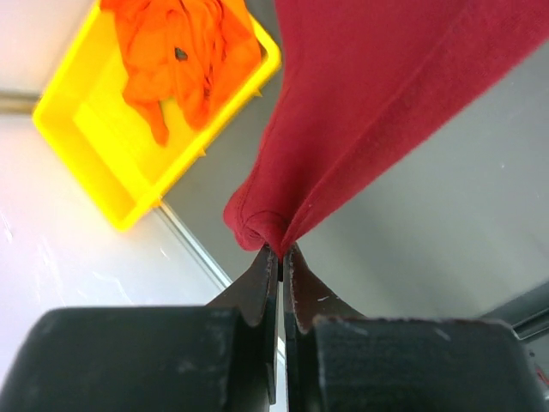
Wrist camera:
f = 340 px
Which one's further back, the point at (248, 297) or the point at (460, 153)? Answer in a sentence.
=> The point at (460, 153) is the farther one.
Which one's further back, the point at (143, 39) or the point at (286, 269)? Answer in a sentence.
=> The point at (143, 39) is the farther one.
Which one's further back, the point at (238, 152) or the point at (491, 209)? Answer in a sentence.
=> The point at (238, 152) is the farther one.
